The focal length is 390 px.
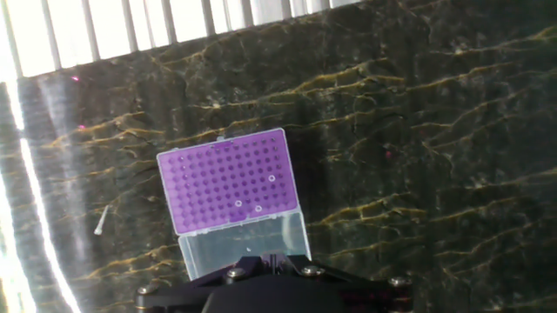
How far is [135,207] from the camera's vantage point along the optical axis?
421 mm

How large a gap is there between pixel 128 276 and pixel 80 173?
0.123 metres

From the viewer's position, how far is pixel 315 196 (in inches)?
16.81

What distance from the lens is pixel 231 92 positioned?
1.342ft

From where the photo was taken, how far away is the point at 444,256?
44.2 cm

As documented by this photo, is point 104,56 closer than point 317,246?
Yes

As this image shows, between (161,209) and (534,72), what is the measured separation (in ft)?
1.391

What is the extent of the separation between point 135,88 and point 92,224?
153mm

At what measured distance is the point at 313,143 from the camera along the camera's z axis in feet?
1.377

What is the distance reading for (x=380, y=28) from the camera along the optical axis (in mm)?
406

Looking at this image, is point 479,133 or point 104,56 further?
point 479,133

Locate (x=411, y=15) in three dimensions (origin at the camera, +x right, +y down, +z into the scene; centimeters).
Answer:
(13.4, -14.2, 40.6)

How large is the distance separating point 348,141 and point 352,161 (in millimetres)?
22

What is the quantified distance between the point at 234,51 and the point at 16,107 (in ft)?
0.750

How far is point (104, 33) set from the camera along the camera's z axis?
1.304ft

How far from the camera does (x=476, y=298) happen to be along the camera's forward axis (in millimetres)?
450

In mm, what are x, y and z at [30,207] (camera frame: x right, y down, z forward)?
(-264, 58, 416)

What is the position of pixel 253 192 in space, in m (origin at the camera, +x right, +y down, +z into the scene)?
(-0.027, 0.039, 0.379)

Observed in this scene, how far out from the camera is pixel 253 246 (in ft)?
1.413

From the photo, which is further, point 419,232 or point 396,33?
point 419,232

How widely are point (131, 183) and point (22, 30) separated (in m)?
0.186
